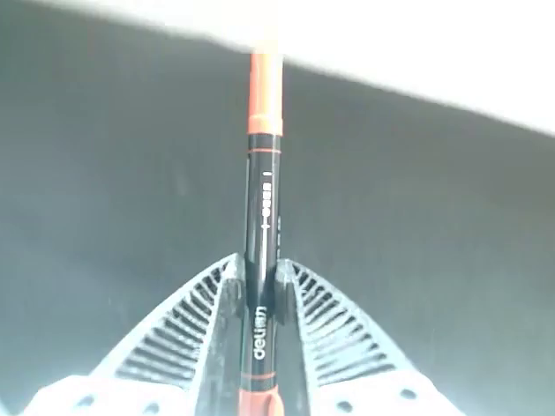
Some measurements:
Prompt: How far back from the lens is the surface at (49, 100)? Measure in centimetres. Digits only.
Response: 34.5

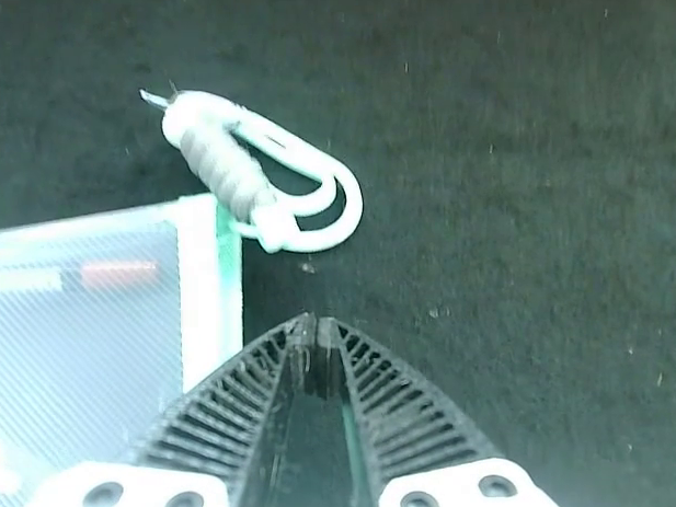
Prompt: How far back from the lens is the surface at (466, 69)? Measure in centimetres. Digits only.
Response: 21.5

